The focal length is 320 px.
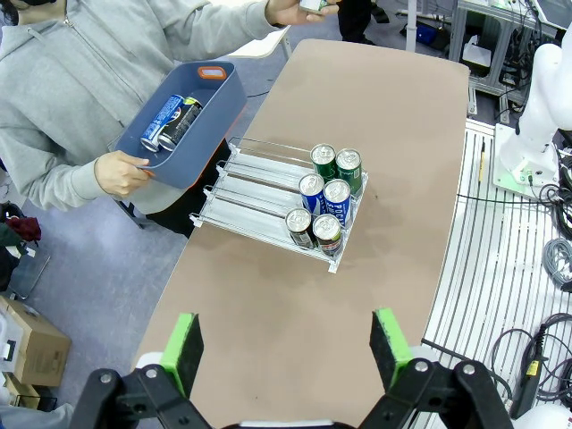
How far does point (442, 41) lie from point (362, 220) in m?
2.268

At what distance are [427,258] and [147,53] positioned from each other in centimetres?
77.4

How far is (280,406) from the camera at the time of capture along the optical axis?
1.922ft

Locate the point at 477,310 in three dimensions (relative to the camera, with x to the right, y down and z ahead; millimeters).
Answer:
(479, 236, 691)

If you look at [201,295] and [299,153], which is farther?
[299,153]

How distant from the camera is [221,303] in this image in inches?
27.81

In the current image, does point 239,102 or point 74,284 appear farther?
point 74,284

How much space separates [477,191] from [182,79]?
852 millimetres

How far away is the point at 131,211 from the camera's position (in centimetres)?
185.5

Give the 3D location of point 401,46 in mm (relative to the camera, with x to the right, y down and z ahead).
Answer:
(926, -1386, 2246)

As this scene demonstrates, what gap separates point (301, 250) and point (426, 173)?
0.359 m

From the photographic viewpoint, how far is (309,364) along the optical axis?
0.613 meters

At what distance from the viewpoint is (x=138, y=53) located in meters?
0.597

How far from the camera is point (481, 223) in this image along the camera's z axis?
0.782 metres

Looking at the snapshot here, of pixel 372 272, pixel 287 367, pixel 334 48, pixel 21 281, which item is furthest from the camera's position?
pixel 21 281

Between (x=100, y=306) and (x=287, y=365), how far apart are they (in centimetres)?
167.5

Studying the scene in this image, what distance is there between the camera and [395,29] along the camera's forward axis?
2.344 metres

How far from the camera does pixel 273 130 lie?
0.883 metres

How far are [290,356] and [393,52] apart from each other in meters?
0.957

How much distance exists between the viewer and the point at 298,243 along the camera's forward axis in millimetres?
664

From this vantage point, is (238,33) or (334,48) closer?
(238,33)

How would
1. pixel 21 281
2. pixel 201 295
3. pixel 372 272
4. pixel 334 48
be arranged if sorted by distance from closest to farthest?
pixel 372 272 → pixel 201 295 → pixel 334 48 → pixel 21 281

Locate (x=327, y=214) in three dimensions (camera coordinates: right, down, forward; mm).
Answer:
(83, -6, 665)
